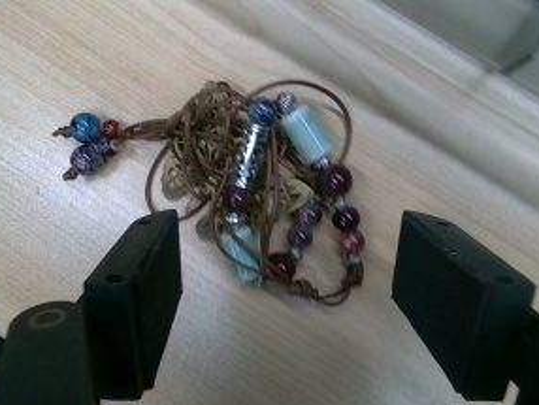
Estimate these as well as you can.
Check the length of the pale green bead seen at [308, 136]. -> ~1.5 centimeters
